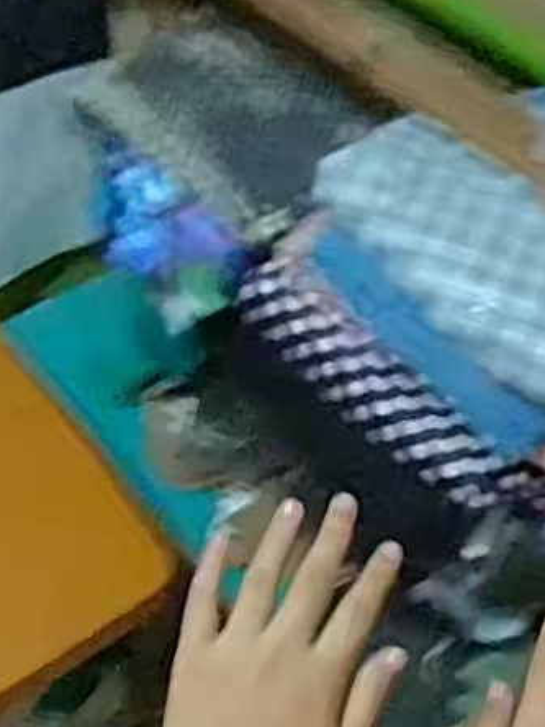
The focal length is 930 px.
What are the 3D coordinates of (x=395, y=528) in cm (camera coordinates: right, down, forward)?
(11.8, 15.8, 88.3)

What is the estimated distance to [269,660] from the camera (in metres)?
0.389

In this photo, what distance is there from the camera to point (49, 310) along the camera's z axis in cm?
111.2

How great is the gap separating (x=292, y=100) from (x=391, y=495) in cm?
36.9

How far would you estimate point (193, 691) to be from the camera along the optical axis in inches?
15.53

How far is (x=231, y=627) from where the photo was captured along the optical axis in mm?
403

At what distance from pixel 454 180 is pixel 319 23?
0.506ft

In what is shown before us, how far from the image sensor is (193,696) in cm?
39.3

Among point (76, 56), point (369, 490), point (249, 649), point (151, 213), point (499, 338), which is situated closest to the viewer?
point (249, 649)

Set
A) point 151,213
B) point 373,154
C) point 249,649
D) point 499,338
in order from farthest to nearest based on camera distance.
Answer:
point 151,213 > point 373,154 > point 499,338 > point 249,649

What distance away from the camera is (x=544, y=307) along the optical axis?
53.1 cm

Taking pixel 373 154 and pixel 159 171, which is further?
pixel 159 171

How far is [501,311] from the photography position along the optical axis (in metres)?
0.533

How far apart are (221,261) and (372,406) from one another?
20.9 centimetres

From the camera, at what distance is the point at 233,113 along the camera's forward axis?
0.808 meters

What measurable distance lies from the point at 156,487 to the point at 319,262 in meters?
0.441

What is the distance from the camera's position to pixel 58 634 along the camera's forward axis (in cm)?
85.3

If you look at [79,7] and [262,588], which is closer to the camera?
[262,588]

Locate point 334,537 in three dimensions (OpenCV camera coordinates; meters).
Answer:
(0.029, 0.081, 0.427)

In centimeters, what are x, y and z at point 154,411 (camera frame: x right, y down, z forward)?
(-12.7, 5.3, 100.0)

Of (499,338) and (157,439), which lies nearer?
(499,338)

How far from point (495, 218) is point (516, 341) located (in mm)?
88

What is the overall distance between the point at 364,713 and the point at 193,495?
1.979ft
